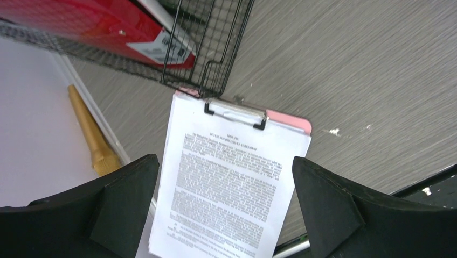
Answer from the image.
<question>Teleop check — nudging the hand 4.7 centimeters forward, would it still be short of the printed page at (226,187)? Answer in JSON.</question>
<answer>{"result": true}</answer>
